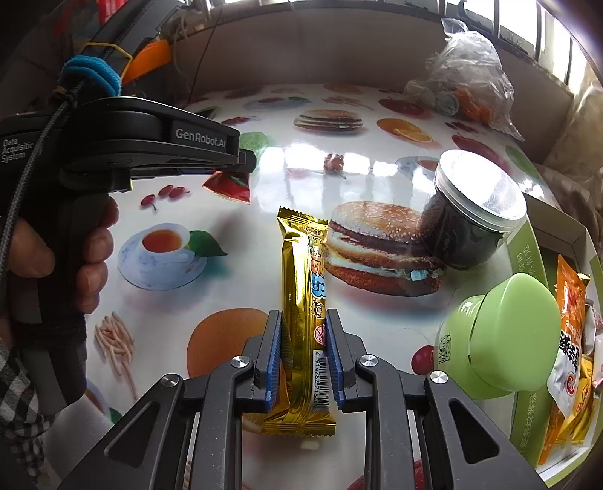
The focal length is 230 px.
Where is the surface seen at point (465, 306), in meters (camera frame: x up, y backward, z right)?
(-0.024, -0.091, 0.081)

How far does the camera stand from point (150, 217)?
0.199m

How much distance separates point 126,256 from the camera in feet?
0.569

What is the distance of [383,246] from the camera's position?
0.511 ft

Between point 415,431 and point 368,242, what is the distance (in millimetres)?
126

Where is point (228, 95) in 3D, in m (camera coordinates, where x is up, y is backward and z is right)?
(0.358, -0.409, -0.161)

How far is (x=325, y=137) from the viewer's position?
9.72 inches

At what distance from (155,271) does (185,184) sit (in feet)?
0.355

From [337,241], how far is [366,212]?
0.038 metres

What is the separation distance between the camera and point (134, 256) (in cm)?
17.2

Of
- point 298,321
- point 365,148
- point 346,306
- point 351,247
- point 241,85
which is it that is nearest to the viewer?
point 298,321

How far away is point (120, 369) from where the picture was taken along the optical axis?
0.384 ft

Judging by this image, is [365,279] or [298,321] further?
[365,279]

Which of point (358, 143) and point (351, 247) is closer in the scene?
point (351, 247)

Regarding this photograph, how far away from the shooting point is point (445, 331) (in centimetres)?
9.9

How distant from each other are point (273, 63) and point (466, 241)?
0.548 metres

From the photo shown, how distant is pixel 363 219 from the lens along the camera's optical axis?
0.171 meters

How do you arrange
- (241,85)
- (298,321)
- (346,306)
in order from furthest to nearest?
(241,85), (346,306), (298,321)

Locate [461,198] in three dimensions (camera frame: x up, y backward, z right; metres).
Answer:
(0.032, -0.103, 0.089)

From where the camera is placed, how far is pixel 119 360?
0.121 m

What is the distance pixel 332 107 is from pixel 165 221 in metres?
0.289

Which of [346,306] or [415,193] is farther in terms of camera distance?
[415,193]

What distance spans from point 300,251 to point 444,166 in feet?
0.333
